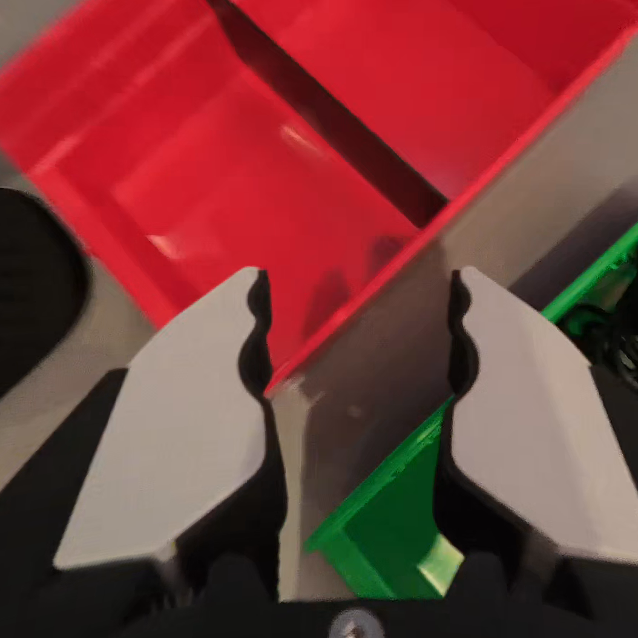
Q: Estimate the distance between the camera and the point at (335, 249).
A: roughly 31.4 centimetres
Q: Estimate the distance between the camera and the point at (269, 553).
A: roughly 29.2 centimetres
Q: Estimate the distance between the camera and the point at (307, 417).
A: roughly 30.3 centimetres
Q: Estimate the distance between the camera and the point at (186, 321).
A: roughly 10.8 centimetres
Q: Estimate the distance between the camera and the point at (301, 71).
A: roughly 25.6 centimetres
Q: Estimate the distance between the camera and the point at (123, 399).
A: roughly 9.0 centimetres
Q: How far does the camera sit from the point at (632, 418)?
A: roughly 7.7 centimetres
